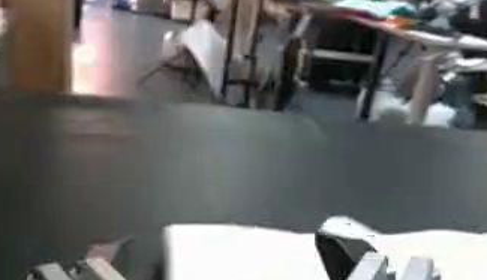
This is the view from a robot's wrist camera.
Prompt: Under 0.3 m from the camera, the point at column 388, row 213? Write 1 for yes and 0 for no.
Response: 0

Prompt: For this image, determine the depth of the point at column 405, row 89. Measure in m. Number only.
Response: 3.283

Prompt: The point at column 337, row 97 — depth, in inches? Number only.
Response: 155.8

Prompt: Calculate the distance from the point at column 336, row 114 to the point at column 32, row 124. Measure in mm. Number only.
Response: 3201

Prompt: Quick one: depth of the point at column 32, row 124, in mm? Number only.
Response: 489

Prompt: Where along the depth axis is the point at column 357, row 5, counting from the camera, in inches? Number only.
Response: 84.5

